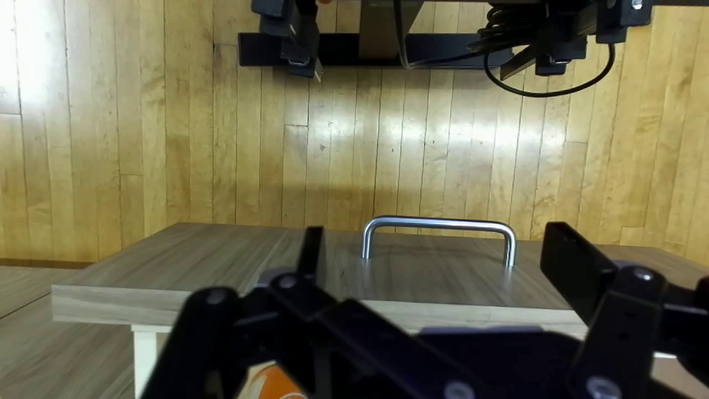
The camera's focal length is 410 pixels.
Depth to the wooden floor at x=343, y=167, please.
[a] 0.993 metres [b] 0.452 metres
a
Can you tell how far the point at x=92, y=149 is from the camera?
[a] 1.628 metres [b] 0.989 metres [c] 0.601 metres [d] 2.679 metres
b
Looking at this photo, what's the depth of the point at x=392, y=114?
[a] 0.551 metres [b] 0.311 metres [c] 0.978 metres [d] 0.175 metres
c
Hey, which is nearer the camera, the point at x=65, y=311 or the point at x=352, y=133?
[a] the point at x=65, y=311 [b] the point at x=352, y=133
a
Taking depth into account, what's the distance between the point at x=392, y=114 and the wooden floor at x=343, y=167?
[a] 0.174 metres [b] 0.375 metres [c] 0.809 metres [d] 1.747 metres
a
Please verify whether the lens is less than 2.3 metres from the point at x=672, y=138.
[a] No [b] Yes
b
